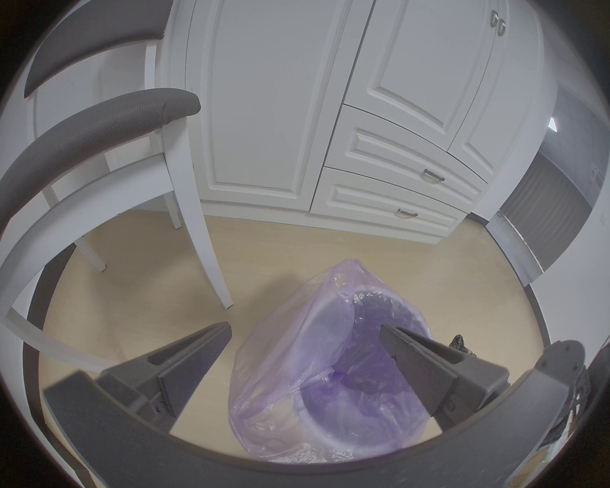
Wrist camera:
How much further away from here is the point at <299, 280> than the point at <229, 376>? Answer in cm. No need to be exact.
Answer: 21 cm.
Which is at a greater distance from the camera, the point at <456, 233> or the point at <409, 204>?
Answer: It would be the point at <456, 233>.
Depth of the point at <197, 138> from the viewer? Answer in cm. No need to be exact.
Answer: It's roughly 36 cm from the lens.
Is the point at <365, 233> nearer than 200 cm to the camera or not?
Answer: Yes
Along the viewing direction, how far away is the point at <291, 230>? Answer in cm. No need to be exact.
Answer: About 64 cm.
